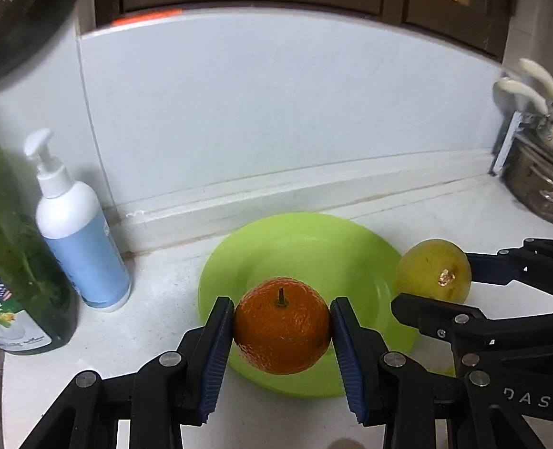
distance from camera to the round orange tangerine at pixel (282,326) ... 3.9 inches
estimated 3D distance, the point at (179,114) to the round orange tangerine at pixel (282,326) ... 9.3 inches
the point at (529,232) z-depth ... 15.2 inches
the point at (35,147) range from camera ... 5.6 inches
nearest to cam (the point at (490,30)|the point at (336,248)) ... The point at (336,248)
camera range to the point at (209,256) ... 11.7 inches
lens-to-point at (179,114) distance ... 10.2 inches
